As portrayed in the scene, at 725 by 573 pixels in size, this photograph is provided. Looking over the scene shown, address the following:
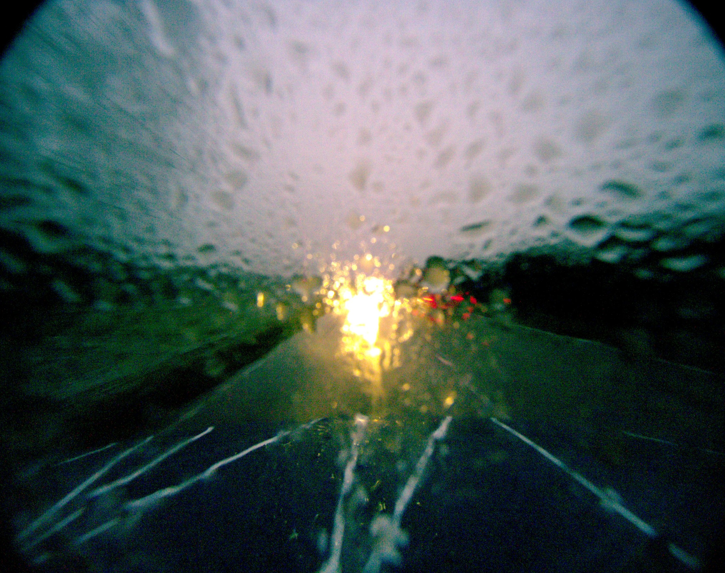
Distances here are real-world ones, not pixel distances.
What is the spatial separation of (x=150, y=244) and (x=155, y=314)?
60.2 m

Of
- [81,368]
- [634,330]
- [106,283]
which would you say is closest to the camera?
[106,283]

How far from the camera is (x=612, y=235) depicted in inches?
493

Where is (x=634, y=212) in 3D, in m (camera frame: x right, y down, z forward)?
(13.90, -3.93, 13.08)

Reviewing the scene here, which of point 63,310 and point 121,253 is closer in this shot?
point 63,310

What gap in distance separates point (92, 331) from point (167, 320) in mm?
10025

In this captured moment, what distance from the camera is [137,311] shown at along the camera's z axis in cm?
6100

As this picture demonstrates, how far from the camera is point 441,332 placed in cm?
894

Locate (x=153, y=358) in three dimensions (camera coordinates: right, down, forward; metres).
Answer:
(-15.65, 5.13, 18.98)

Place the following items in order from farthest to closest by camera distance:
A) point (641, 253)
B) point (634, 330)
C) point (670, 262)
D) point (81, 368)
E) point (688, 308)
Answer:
1. point (81, 368)
2. point (641, 253)
3. point (634, 330)
4. point (670, 262)
5. point (688, 308)

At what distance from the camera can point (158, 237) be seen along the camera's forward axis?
8.36 m

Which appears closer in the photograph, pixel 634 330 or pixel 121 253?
pixel 121 253

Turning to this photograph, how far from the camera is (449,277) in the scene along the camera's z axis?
3070cm

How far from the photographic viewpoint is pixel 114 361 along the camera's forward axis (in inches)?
726

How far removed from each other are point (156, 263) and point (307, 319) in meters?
7.05

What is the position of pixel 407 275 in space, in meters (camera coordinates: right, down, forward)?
(11.11, -3.54, 64.85)

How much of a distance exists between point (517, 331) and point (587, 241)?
12.8 m

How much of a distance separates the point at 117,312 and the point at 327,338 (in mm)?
73942

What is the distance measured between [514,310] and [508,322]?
8.20 m

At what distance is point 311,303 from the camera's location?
78.0 meters

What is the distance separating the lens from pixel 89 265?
646 cm

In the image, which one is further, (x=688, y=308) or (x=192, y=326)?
(x=192, y=326)

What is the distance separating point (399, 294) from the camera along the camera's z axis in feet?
155
